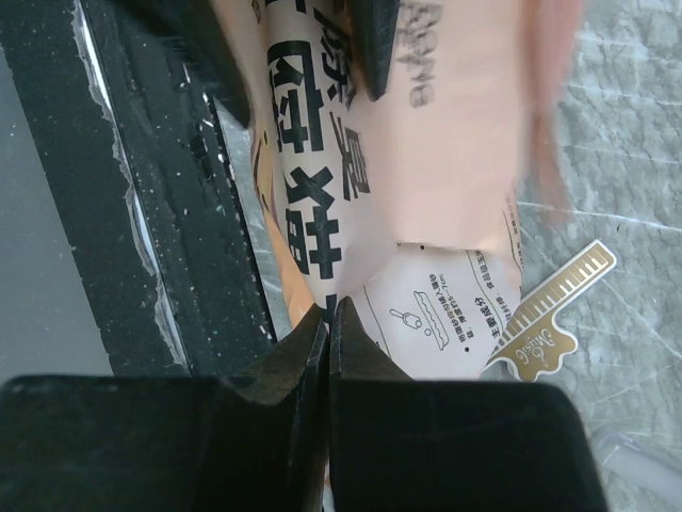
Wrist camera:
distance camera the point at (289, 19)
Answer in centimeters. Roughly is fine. ~10 centimeters
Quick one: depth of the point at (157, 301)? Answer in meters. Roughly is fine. ~0.28 meters
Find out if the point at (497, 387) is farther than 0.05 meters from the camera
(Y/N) N
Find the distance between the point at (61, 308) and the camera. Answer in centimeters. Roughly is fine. ~28 centimeters
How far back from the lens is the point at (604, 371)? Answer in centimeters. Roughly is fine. ~28 centimeters
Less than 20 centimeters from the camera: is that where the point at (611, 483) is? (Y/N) N
